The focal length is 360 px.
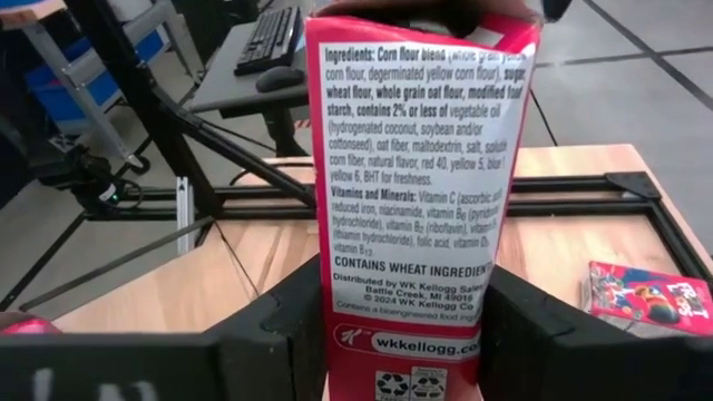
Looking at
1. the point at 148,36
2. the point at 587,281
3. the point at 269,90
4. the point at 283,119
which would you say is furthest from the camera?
the point at 148,36

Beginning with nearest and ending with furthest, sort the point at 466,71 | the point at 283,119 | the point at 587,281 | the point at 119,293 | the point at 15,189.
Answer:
the point at 466,71 < the point at 119,293 < the point at 587,281 < the point at 283,119 < the point at 15,189

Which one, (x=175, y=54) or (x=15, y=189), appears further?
(x=175, y=54)

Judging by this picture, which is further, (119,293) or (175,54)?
(175,54)

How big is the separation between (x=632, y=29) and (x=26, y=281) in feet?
14.795

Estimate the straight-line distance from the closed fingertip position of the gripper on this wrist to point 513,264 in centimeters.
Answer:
47.6

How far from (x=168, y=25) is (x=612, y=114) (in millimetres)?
3204

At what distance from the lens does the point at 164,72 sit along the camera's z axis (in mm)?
3076

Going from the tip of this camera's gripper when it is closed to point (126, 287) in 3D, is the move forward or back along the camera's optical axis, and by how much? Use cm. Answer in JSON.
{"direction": "forward", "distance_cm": 28.5}

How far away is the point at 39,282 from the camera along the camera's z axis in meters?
1.701

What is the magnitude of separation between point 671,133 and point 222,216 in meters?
2.478

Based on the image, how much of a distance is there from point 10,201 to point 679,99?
4255mm

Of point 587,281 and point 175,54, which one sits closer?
point 587,281

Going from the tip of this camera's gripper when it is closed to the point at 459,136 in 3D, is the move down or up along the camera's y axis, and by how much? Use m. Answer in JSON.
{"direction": "up", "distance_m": 0.031}

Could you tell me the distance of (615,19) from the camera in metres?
3.206

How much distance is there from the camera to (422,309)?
80mm

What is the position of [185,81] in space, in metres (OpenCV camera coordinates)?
(-1.479, -1.023, 3.005)

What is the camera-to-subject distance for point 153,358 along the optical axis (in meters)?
0.033

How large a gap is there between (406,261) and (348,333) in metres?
0.025

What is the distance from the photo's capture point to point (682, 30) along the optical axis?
2874 mm

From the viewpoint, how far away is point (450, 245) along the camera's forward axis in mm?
75

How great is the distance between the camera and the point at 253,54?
995 millimetres

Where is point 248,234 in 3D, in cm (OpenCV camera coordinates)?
(-19.7, 5.3, 62.9)

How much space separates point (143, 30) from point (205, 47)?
2.968 feet

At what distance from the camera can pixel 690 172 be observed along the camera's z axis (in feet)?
5.948

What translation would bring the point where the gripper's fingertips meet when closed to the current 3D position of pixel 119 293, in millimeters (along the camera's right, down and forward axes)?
(-274, 79, 279)

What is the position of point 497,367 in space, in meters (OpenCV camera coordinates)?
(0.030, 0.036, 0.078)
